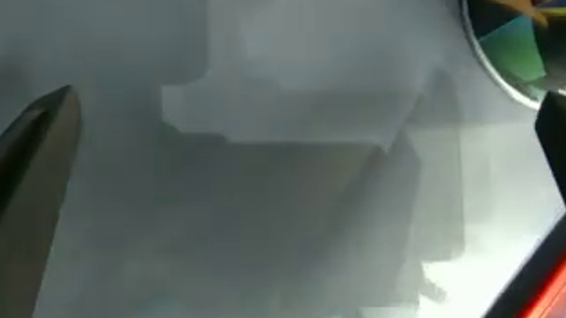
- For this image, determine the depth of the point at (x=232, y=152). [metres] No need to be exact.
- Approximately 0.17 m.
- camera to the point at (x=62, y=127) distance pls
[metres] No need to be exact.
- Approximately 0.12 m.
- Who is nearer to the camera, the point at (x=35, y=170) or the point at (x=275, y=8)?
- The point at (x=35, y=170).
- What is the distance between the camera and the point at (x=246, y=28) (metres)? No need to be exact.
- Approximately 0.17 m.
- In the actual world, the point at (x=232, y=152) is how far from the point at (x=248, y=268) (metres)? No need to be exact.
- Approximately 0.03 m.
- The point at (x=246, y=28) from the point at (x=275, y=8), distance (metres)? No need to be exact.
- Approximately 0.01 m.
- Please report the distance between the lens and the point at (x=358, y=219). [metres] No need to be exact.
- Approximately 0.17 m.
